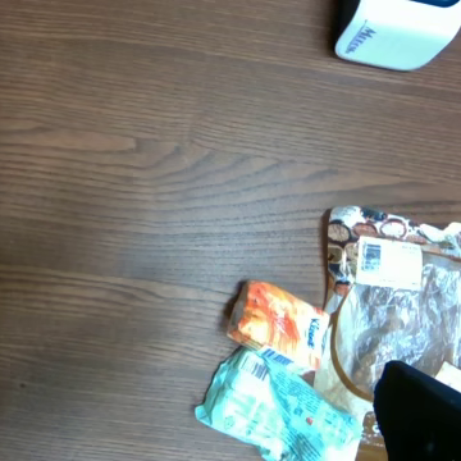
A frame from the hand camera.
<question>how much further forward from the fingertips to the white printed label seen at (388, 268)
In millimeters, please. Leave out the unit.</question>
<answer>223</answer>
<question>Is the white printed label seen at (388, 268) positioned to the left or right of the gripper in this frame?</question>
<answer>right</answer>
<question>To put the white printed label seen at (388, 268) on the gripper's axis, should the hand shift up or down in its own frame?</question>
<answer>down</answer>
